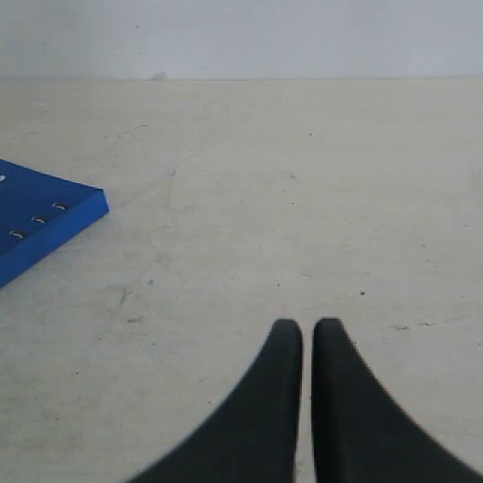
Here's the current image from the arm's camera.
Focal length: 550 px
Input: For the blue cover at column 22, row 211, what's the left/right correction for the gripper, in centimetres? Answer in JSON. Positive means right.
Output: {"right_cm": -21.3}
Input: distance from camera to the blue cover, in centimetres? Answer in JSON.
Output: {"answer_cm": 40.8}
